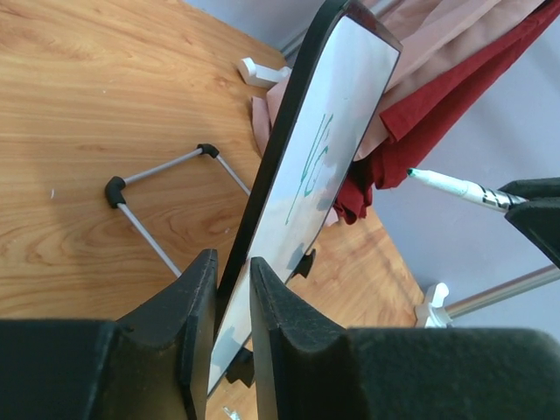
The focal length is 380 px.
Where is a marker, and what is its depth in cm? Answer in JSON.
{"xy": [493, 199], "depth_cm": 18.8}
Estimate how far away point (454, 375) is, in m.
0.031
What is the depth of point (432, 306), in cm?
65.9
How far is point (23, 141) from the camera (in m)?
0.236
